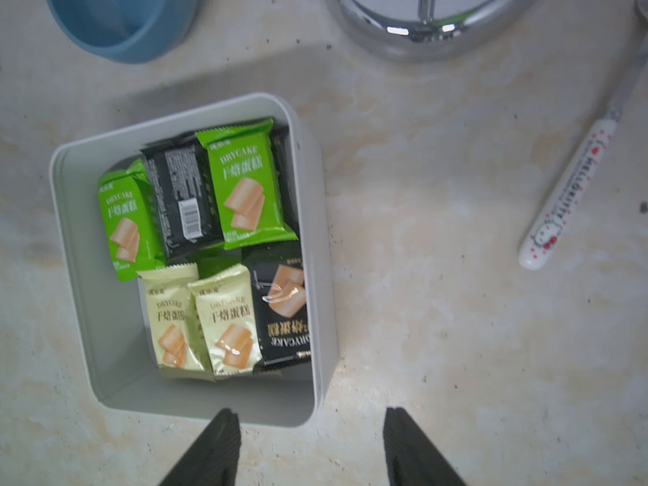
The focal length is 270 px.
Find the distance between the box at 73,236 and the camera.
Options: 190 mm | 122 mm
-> 190 mm
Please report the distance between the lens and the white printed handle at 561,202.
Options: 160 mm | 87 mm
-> 160 mm
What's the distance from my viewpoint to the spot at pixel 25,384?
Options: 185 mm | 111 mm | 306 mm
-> 306 mm
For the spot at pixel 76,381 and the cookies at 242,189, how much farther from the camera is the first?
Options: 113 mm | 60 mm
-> 113 mm
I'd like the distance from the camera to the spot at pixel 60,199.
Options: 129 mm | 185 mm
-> 185 mm
